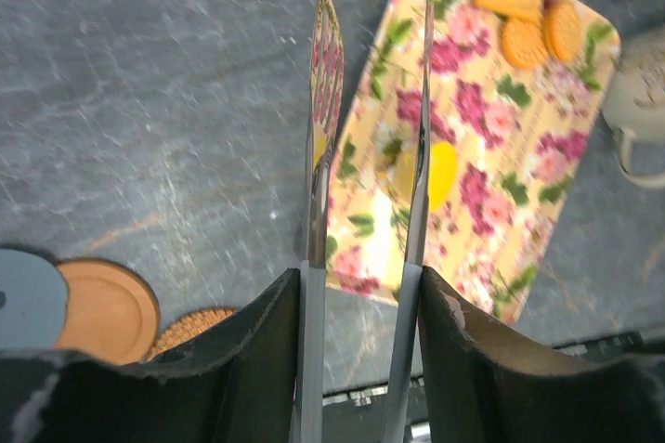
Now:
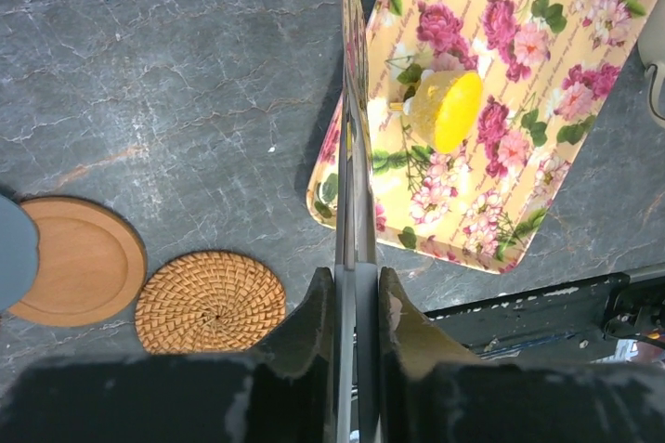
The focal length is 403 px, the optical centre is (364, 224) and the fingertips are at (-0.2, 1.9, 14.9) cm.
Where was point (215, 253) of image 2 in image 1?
[220, 310]
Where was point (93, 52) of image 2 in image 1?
[128, 141]
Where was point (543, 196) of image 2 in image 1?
[533, 253]
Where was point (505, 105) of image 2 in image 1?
[484, 170]
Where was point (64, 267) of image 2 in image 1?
[87, 323]
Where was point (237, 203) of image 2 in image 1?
[242, 264]
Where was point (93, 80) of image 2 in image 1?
[126, 162]
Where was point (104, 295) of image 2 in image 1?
[119, 351]
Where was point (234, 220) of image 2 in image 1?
[239, 279]
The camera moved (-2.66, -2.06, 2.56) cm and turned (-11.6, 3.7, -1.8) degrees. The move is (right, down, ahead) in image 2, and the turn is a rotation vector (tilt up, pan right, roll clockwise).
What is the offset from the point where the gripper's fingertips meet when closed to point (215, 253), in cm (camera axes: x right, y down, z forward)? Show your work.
In image 1: (220, 310)
Lens distortion: small
Corrected for the turn = (220, 310) rotated by (11.6, -3.7, 1.8) degrees = (192, 223)
Parallax in y = 223 - 253 = -30 px
Pixels from centre = 223 - 224 = -1 px
Depth = (focal length * move down - pixels from centre * move ahead) / parallax = (403 * (-2.06) - (-1) * 2.56) / (-30) = (-830.18 - (-2.56)) / (-30) = -827.62 / (-30) = 27.6 cm
Right of the camera = (x - centre x) * depth / focal length = (215 - 364) * 27.6 / 403 = -10.2 cm
Down from the camera = (y - centre y) * depth / focal length = (253 - 224) * 27.6 / 403 = 2.0 cm
Offset = (right, down, depth) - fingertips = (-10.2, 2.0, 27.6) - (-0.2, 1.9, 14.9) = (-10.0, 0.1, 12.7) cm
Would closing now pinch that exact spot? no
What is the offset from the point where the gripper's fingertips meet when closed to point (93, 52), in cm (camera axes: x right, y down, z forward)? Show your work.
In image 1: (128, 141)
Lens distortion: small, but the parallax is too slight for a reliable depth
Depth ~ 22.4 cm
Right of the camera ~ -15.3 cm
Down from the camera ~ -9.7 cm
Offset = (right, down, depth) - fingertips = (-15.3, -9.7, 22.4) - (-0.2, 1.9, 14.9) = (-15.1, -11.6, 7.5) cm
Would closing now pinch that exact spot? no
